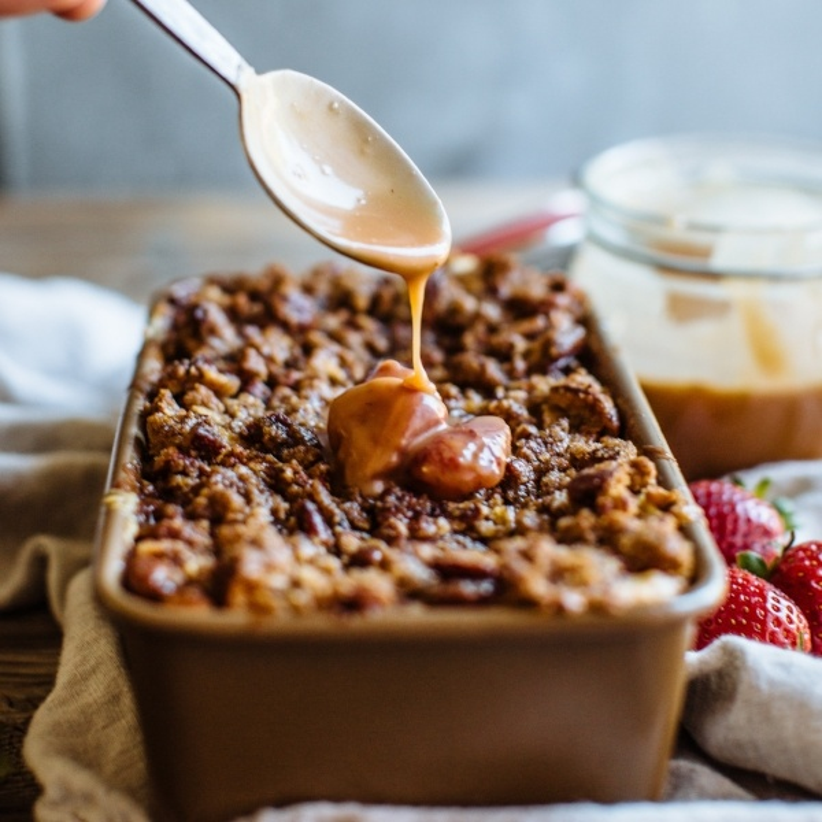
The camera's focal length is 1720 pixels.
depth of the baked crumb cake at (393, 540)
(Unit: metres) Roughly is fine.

approx. 0.34 m

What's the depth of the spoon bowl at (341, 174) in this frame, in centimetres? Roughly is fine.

approx. 39 cm

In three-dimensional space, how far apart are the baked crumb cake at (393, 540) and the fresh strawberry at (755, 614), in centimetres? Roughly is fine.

approx. 8 cm

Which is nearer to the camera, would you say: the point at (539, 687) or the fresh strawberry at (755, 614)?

the point at (539, 687)

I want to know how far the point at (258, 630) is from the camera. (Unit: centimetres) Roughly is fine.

approx. 30 cm

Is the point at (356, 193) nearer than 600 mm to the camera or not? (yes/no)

yes

